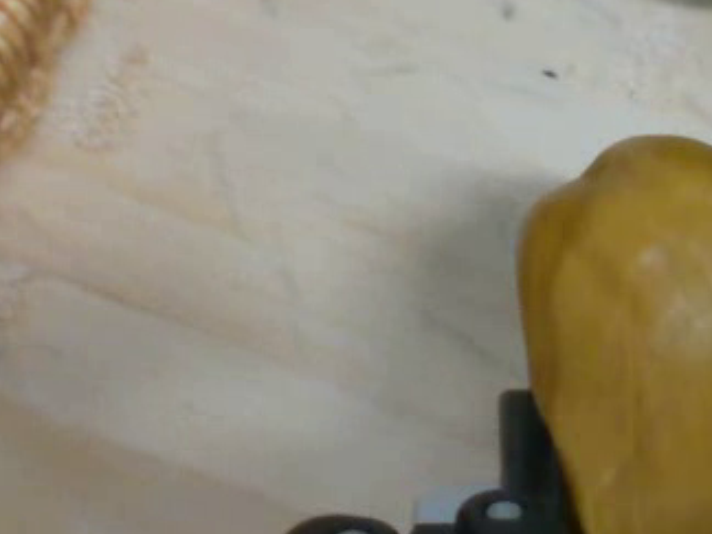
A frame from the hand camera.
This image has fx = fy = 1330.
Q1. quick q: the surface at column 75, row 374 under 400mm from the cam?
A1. yes

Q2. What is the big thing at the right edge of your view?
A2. A smooth yellow-brown object, perhaps a potato

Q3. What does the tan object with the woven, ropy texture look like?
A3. Part of a wicker basket

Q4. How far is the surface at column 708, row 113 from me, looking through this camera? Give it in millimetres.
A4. 258

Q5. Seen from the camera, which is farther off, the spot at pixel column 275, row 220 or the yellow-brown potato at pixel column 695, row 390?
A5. spot at pixel column 275, row 220

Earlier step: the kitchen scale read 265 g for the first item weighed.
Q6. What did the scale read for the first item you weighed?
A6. 265 g

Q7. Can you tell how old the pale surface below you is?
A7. No, I can't tell its age

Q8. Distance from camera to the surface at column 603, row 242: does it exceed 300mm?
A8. no

